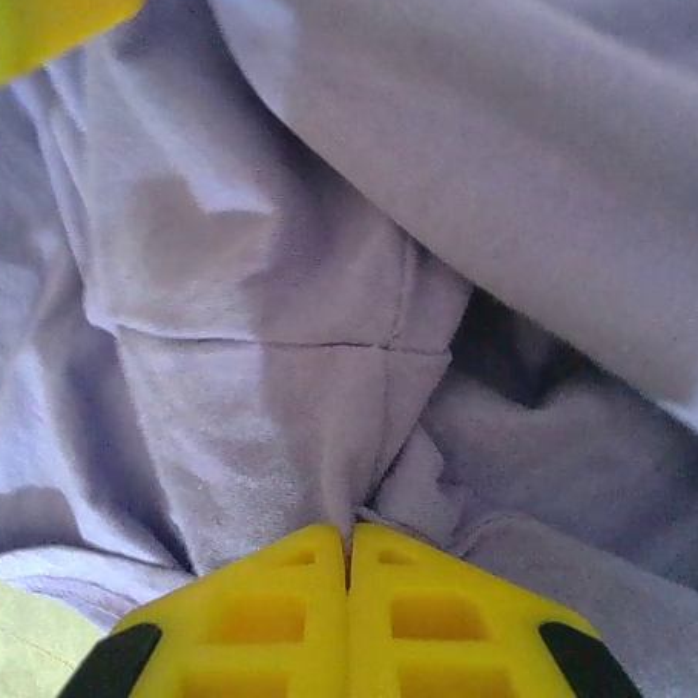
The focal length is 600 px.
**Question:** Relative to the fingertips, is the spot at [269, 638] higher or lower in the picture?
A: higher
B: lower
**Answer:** B: lower

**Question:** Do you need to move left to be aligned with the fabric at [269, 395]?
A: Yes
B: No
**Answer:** A: Yes

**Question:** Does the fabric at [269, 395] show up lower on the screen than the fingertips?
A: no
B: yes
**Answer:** A: no

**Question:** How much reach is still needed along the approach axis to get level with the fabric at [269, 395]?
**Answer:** 19 mm

